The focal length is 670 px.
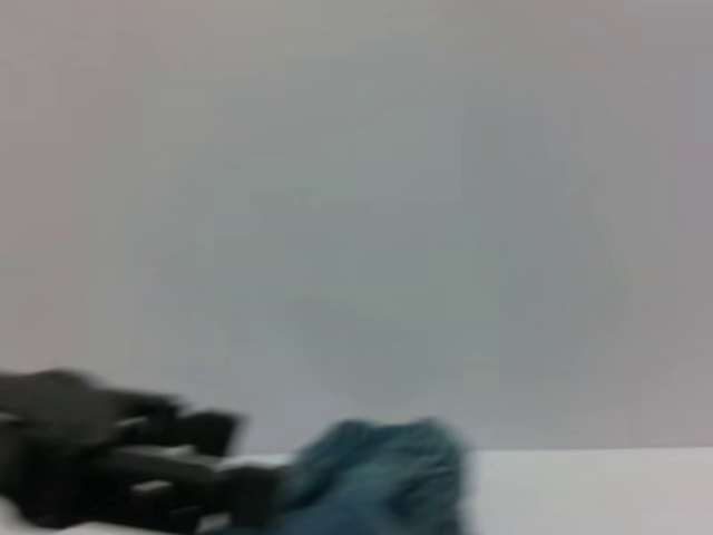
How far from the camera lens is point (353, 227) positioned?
42.2 cm

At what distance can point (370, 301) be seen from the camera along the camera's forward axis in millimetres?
438

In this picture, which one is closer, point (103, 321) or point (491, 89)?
point (491, 89)

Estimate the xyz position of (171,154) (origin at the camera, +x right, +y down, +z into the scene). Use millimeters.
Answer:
(-130, -77, 456)

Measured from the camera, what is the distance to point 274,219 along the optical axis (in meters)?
0.44

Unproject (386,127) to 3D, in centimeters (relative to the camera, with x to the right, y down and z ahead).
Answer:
(1.3, -8.2, 38.9)

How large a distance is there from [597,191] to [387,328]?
158 millimetres

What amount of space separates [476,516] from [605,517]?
6.9cm

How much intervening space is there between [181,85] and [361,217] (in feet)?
0.47

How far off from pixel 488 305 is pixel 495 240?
0.140 ft

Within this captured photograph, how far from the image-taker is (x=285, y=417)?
1.655 feet

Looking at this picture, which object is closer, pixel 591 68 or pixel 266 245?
pixel 591 68

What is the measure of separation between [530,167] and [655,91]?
0.07 metres

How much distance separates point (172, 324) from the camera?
1.690 feet

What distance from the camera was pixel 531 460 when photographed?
423 mm

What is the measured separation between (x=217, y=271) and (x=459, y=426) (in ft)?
0.65

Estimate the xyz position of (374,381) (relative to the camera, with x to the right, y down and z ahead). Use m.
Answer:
(0.007, 0.077, 0.460)

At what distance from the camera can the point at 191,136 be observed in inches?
17.49

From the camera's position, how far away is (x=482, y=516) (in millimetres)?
381

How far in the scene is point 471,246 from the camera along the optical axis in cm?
39.6

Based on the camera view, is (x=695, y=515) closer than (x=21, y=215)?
Yes
